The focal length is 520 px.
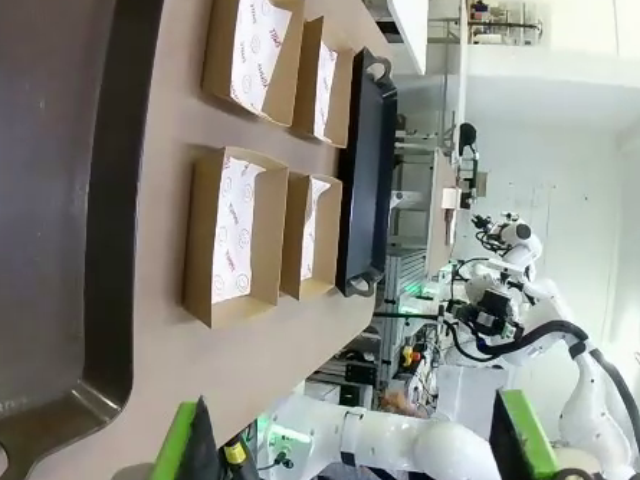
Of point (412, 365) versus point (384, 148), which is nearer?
point (384, 148)

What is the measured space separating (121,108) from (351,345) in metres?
2.607

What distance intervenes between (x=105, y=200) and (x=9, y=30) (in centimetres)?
11.7

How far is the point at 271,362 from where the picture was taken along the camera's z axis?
0.584 m

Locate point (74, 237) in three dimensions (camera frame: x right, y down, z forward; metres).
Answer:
(-0.145, -0.001, 0.285)

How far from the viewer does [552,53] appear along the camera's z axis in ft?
12.488

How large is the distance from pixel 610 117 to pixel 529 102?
29.60 inches

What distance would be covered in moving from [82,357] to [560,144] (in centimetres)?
452.9

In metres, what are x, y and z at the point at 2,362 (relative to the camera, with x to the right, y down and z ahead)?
(-0.168, 0.064, 0.235)

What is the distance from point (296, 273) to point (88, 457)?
32.3 cm

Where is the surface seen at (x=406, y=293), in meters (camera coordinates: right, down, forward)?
(0.489, 0.308, 2.933)

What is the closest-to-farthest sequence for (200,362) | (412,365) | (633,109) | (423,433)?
(200,362) < (423,433) < (412,365) < (633,109)

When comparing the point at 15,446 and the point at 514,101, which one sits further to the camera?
the point at 514,101

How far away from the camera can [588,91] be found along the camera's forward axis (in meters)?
3.776

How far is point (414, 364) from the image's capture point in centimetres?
291.3

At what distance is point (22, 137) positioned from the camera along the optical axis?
23.8 cm

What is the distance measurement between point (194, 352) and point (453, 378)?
2901 mm

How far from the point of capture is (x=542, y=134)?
13.673 feet

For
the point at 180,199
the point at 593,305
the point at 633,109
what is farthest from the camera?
the point at 593,305

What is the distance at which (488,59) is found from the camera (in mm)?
3964

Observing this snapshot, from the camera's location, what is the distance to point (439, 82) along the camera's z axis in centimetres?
403.4

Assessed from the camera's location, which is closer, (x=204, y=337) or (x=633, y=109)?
(x=204, y=337)

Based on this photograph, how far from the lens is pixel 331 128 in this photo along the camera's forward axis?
0.712 metres
